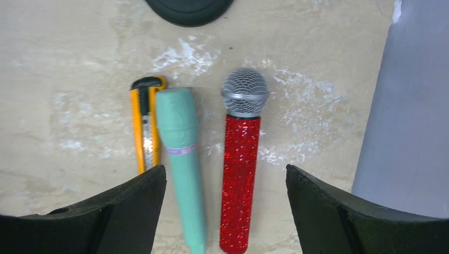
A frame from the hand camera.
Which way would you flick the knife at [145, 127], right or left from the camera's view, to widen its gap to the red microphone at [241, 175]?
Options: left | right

left

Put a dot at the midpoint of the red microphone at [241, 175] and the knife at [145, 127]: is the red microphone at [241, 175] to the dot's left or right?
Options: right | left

right

